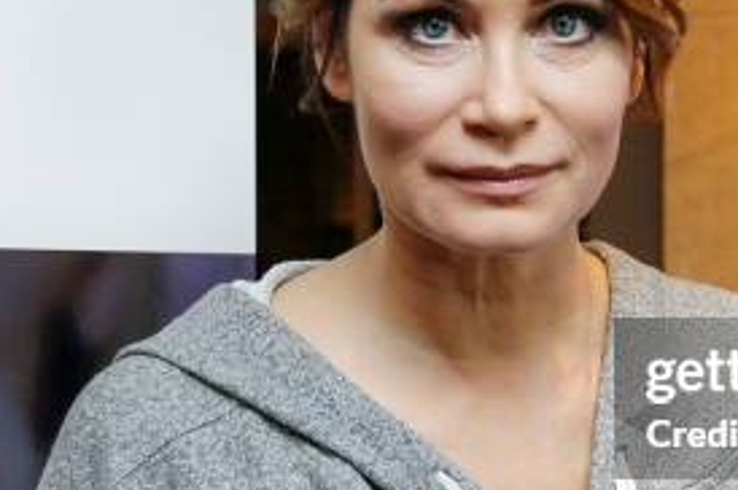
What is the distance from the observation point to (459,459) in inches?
47.8

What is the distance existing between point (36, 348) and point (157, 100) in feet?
0.78

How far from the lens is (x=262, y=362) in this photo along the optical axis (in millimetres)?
1194

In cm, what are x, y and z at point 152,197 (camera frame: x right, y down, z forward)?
(-18, -4, 143)

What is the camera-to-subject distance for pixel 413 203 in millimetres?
1136

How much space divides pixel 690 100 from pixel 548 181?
1.79m

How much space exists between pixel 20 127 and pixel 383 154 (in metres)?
0.32

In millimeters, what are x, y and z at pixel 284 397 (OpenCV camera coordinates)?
(-57, 102, 1175)

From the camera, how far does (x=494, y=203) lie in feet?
3.66

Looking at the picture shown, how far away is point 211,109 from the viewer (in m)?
1.49

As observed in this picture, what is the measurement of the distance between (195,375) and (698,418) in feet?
1.20

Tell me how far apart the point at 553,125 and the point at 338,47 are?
18 cm

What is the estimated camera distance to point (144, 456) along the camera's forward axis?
115 centimetres

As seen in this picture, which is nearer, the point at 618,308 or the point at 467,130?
the point at 467,130

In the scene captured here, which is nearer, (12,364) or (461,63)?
(461,63)

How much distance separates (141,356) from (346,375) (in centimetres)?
14

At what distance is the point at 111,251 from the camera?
1401mm

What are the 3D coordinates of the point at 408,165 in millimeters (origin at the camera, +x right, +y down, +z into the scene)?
(26, -52, 1131)

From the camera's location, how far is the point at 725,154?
2825mm

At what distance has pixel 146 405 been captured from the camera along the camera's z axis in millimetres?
1168

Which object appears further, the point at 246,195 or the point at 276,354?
the point at 246,195
